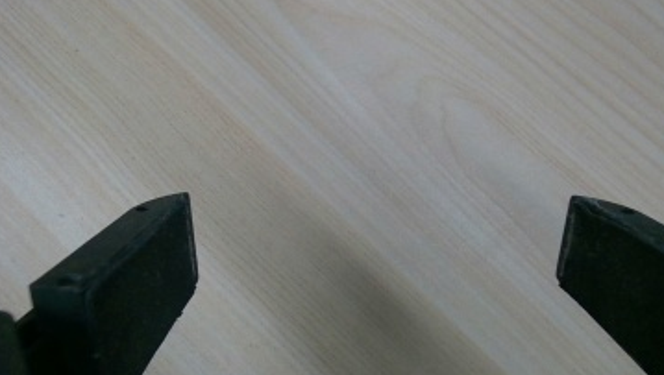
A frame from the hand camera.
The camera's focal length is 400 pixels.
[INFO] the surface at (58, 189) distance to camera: 15.5cm
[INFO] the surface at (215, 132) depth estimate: 16.3cm
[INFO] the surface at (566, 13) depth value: 18.2cm
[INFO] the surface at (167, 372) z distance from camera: 14.3cm
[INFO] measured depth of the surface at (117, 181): 15.7cm
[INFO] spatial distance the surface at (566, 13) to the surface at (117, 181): 20.9cm
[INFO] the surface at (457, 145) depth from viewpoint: 16.6cm
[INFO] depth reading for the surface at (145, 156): 16.0cm
